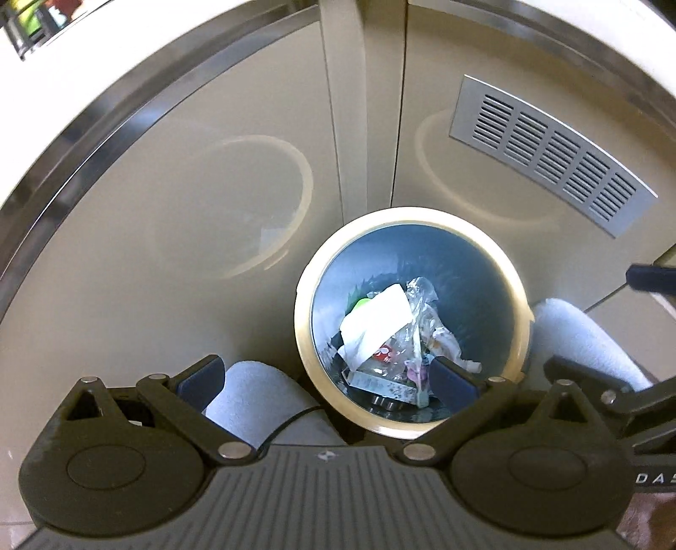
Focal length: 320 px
Can you tell how far point (x=197, y=485) is from the camera? No need to be exact.
Answer:
0.04m
Is the separation between point (x=513, y=421) and the camera under 0.043m?
Answer:
No
Which one's further back, point (x=559, y=238) or point (x=111, y=454)?
Answer:
Point (x=559, y=238)
What's the as-the-crow-flies distance from point (x=384, y=529) to point (x=507, y=224)? No need to be exact.
Answer:
0.41m
is point (x=516, y=238) more distant from the lens than point (x=384, y=529)
Answer:
Yes
Please report the distance between the lens and point (x=507, y=224). No need to be exact.
Answer:
0.36m
